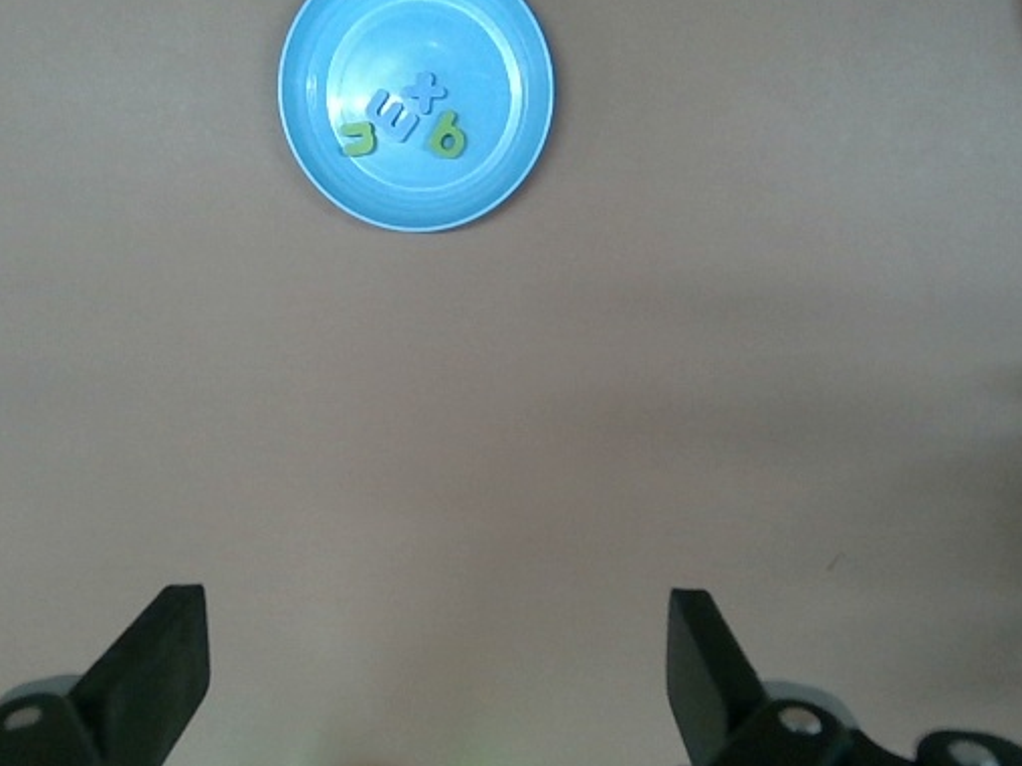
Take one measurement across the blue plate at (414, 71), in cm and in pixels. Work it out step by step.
Actual size ≈ 20.0 cm
Edges: (279, 88), (553, 88)
Size in the image = 553 − 279 = 274 px
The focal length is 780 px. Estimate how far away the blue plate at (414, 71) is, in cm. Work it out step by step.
Distance from the camera = focal length × actual size / size in the image = 780 × 20.0 / 274 = 56.9 cm
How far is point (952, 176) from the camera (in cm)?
59.6
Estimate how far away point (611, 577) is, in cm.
66.1
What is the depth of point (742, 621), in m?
0.668
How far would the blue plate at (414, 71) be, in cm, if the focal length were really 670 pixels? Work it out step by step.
Distance from the camera = focal length × actual size / size in the image = 670 × 20.0 / 274 = 48.9 cm
